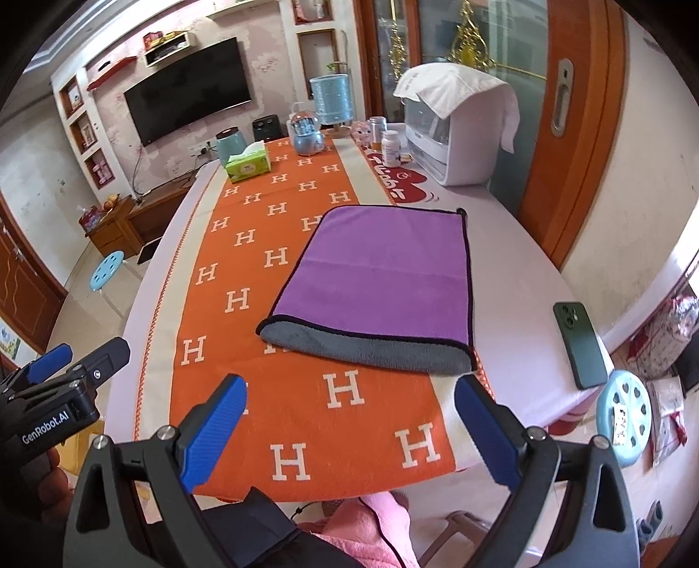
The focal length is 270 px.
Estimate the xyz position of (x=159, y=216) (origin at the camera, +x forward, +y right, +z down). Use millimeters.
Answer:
(1867, -1724, -753)

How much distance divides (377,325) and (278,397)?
0.164 m

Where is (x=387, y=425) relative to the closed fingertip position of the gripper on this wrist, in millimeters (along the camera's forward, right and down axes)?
(154, 42, 109)

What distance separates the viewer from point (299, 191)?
62.5 cm

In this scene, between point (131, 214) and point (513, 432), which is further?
point (131, 214)

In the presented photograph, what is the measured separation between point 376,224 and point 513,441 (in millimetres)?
476

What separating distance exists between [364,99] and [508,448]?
1926mm

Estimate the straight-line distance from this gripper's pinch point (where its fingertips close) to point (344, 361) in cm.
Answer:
21.6

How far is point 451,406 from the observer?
0.287 meters

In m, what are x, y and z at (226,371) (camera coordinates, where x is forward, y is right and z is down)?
(0.345, -0.178, 0.102)

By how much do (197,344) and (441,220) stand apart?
0.499 metres

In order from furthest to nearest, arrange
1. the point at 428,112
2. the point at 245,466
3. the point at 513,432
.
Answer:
the point at 428,112 > the point at 245,466 > the point at 513,432

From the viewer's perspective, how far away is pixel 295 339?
0.353 m

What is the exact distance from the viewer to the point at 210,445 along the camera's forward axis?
76 mm

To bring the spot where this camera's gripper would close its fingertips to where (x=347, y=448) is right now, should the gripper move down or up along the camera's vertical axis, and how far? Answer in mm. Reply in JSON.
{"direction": "down", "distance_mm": 133}

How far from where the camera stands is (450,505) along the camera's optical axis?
0.749 m

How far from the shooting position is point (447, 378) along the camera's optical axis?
31.0cm

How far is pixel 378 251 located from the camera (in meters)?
0.454

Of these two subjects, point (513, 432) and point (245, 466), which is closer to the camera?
point (513, 432)

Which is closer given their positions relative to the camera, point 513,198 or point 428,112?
point 428,112

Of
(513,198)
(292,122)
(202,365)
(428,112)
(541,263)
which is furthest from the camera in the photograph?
(292,122)

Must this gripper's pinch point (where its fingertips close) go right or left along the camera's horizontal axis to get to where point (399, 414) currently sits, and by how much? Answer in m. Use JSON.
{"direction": "right", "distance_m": 0.057}

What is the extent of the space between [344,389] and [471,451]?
0.571 feet

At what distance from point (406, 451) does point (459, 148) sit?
57.4 cm

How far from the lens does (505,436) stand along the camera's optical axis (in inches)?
2.68

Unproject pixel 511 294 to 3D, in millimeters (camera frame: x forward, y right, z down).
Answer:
(377, 261, -10)

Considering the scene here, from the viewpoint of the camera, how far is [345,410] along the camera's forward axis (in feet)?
0.986
